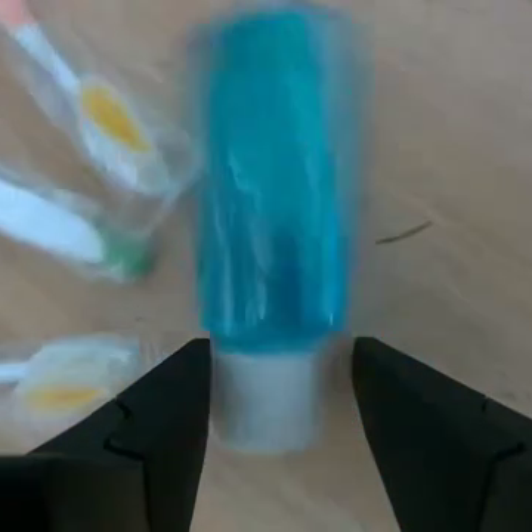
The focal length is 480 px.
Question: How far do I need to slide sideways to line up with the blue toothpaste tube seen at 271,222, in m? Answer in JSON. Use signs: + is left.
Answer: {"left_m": 0.003}

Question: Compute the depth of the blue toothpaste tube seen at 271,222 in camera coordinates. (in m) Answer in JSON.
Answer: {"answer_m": 0.100}

